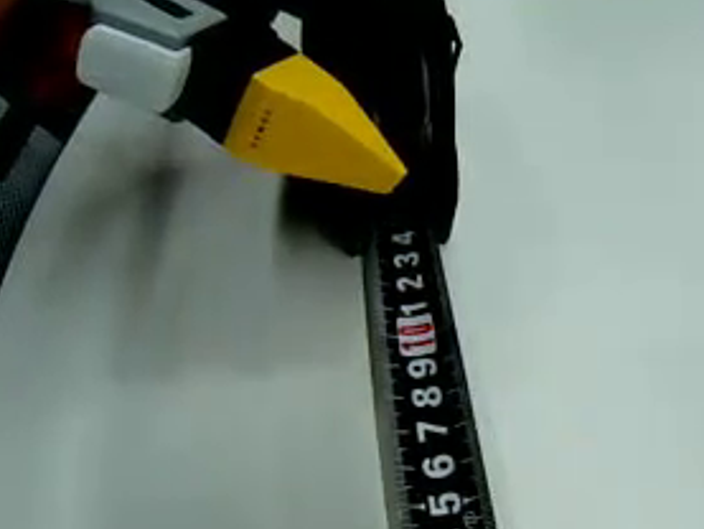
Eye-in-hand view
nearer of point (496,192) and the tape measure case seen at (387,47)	the tape measure case seen at (387,47)
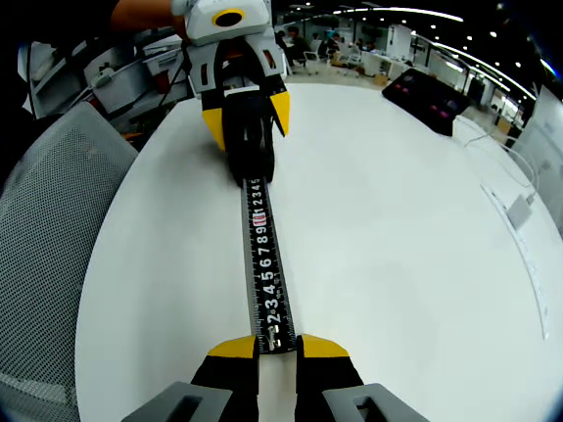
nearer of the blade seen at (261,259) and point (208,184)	the blade seen at (261,259)
